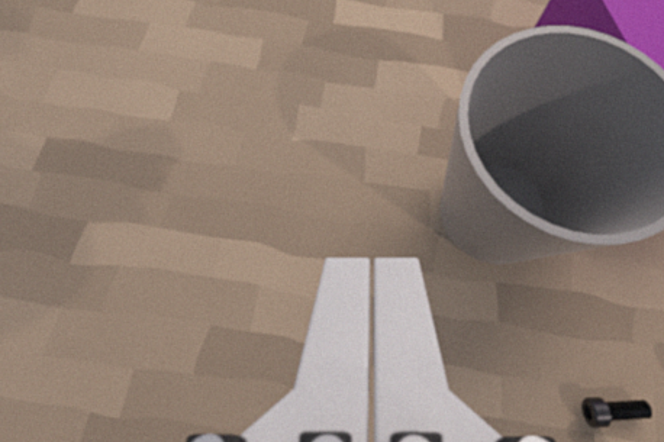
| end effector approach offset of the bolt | 0.038m |
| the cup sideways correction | right 0.092m |
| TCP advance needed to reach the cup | 0.112m |
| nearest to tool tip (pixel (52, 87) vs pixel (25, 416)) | pixel (25, 416) |
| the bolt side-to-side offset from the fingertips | right 0.107m |
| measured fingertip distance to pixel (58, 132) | 0.226m |
